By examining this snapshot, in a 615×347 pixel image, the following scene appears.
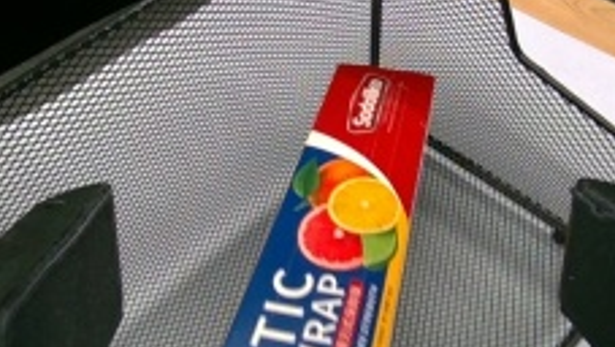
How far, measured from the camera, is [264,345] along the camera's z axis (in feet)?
0.619

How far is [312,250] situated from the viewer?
0.705ft

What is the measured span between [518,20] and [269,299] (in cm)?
32.9

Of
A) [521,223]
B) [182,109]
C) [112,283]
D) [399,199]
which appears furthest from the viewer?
[521,223]

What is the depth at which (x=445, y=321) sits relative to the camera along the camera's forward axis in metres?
0.296

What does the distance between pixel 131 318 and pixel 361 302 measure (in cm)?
15.7

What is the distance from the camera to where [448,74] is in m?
0.302

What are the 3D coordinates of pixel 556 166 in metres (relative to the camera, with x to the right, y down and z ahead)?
(0.119, -0.003, 0.286)

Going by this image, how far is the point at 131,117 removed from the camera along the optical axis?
10.16 inches

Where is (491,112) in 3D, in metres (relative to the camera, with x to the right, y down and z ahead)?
(0.091, -0.030, 0.295)

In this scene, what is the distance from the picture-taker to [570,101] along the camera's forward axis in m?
0.259

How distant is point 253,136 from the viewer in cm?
31.9

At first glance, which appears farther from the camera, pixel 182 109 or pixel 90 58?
pixel 182 109

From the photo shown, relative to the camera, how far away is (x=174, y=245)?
33.2 cm

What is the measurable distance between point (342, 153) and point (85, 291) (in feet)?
0.594

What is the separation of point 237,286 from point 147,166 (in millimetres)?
82

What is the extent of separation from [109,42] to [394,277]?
0.140m

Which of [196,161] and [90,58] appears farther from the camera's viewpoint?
[196,161]

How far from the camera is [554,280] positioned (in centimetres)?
30.4

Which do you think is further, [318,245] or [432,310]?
[432,310]

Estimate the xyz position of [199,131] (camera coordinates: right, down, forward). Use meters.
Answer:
(-0.054, -0.021, 0.291)

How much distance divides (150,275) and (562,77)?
29.1 cm

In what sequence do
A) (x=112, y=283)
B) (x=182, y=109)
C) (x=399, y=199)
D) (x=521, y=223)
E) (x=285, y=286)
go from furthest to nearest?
(x=521, y=223), (x=182, y=109), (x=399, y=199), (x=285, y=286), (x=112, y=283)
